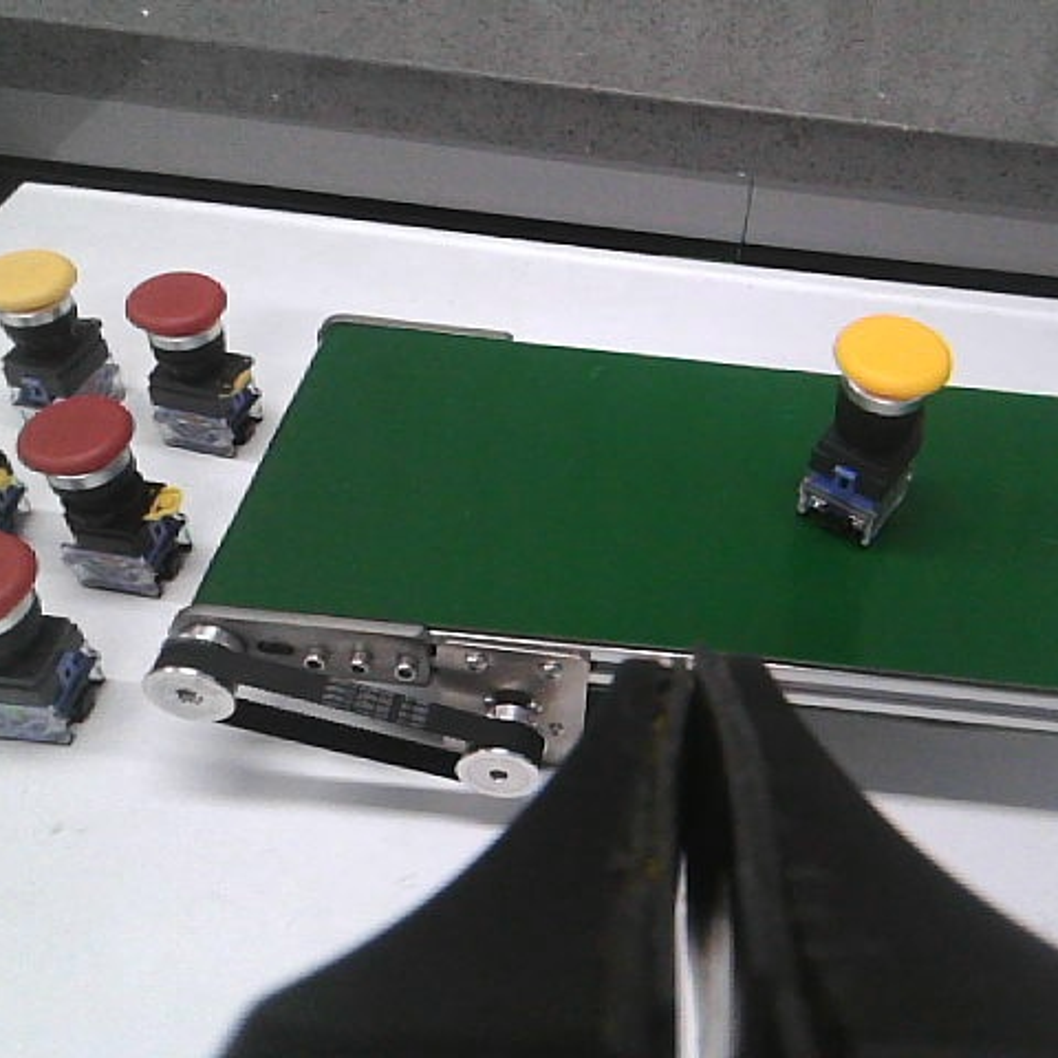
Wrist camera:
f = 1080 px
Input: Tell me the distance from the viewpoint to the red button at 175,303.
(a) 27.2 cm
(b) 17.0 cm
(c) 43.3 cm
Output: (c)
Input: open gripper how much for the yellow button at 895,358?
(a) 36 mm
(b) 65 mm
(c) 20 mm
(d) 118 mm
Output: (a)
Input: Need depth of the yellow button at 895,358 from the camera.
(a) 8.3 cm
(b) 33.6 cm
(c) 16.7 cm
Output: (b)
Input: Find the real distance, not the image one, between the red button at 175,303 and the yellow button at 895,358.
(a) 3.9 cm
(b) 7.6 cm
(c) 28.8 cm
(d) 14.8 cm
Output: (c)
